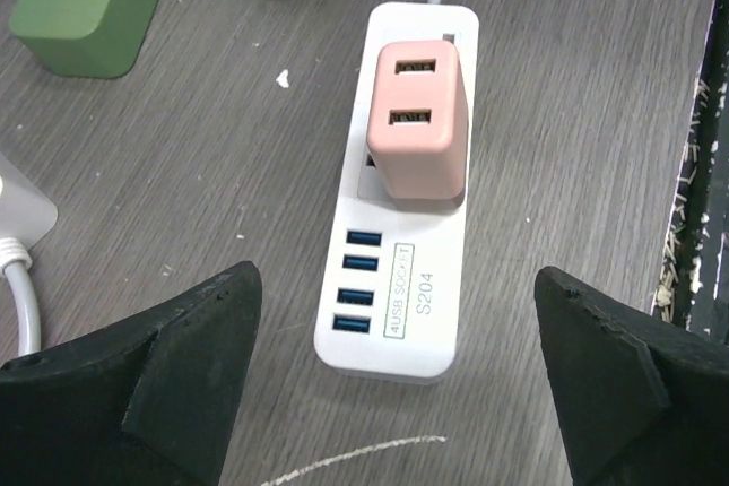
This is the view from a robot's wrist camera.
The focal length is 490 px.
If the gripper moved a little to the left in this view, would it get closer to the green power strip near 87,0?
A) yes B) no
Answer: A
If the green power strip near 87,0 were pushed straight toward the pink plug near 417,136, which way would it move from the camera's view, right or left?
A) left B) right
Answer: B
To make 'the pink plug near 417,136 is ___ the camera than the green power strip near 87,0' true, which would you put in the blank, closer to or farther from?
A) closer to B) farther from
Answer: A
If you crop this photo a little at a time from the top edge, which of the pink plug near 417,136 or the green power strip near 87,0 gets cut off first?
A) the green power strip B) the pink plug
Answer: A
